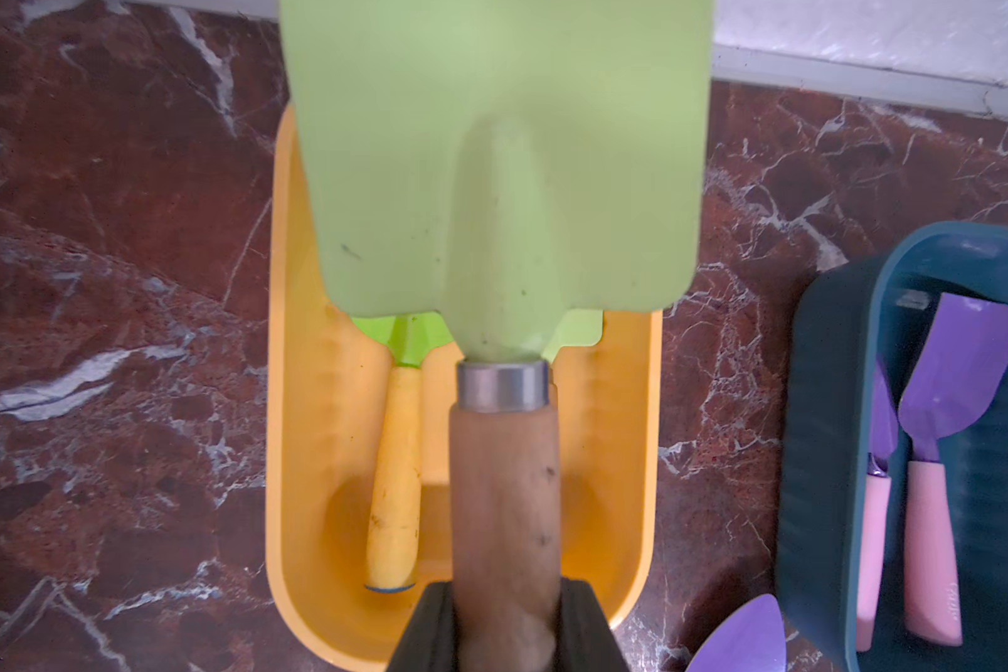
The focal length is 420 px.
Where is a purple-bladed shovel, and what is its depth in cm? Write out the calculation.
Position in the image: (976, 329)
Opposite edges: (909, 630), (975, 299)
Size in the image = sqrt((975 - 909)^2 + (630 - 299)^2) = 338 px
Real size: about 20.2 cm
Depth = focal length * real size / size in the image = 420 * 20.2 / 338 = 25.1 cm
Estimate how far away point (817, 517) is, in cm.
23.8
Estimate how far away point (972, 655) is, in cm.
26.2
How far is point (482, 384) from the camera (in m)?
0.080
